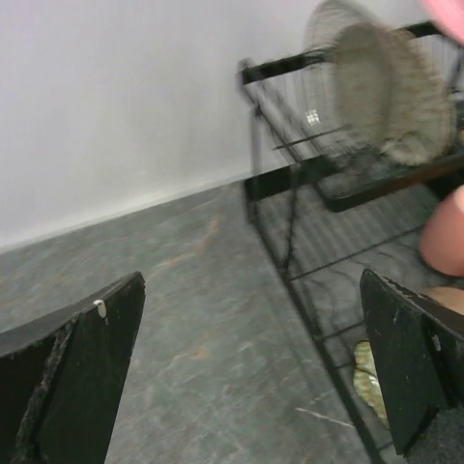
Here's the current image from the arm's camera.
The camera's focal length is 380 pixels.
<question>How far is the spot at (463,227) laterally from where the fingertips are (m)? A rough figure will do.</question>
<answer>0.24 right</answer>
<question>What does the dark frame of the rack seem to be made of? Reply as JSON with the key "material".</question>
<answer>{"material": "metal"}</answer>
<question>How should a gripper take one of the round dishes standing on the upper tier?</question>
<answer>Pinch it gently by its exposed rim and lift it straight up, so it doesn't knock against its neighbours or the frame.</answer>
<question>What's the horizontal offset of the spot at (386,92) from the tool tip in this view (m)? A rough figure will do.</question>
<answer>0.10 right</answer>
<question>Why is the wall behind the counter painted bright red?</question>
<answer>The wall isn't red; it is a plain whitish grey.</answer>
